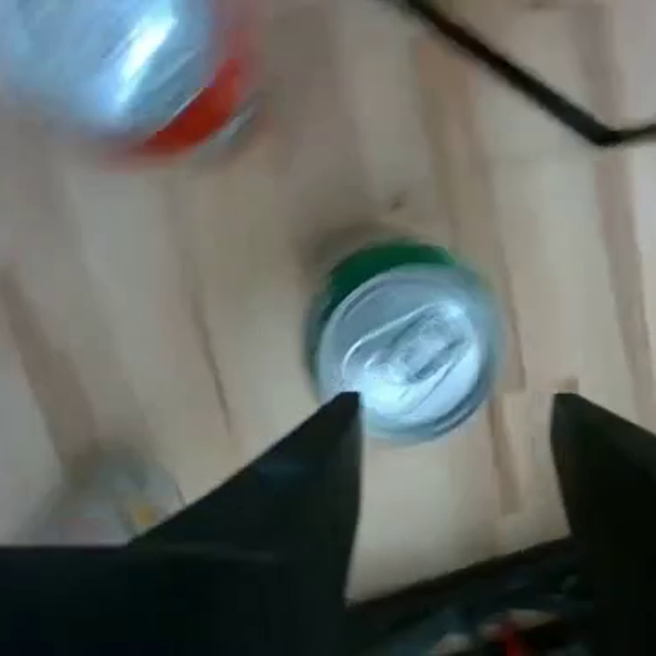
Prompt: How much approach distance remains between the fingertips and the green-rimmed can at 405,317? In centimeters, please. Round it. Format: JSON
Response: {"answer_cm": 7}

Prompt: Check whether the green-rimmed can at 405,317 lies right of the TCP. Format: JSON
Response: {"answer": false}

